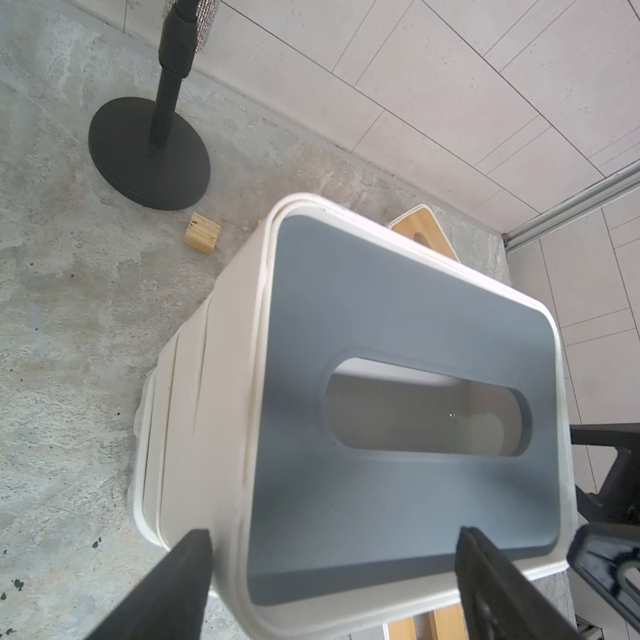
lateral correction for the small wooden cube at [204, 230]:
Left.
fingers to the small wooden cube at [204, 230] forward along the tool axis:
0.315 m.
vertical aim offset for the small wooden cube at [204, 230], gripper frame:
Up: 0.012 m.
